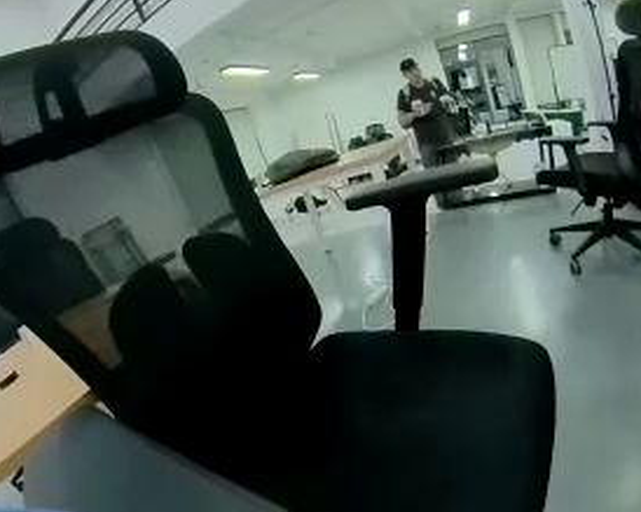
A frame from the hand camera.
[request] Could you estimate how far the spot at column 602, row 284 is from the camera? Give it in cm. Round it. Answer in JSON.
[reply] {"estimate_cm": 146}
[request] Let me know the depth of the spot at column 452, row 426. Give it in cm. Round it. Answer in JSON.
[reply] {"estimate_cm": 43}
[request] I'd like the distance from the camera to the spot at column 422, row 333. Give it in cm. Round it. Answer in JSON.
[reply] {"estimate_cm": 64}
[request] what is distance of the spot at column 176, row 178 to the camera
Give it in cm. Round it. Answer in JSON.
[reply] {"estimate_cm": 58}
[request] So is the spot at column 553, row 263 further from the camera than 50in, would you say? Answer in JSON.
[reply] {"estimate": true}
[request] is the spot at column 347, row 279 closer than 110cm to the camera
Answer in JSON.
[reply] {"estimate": false}
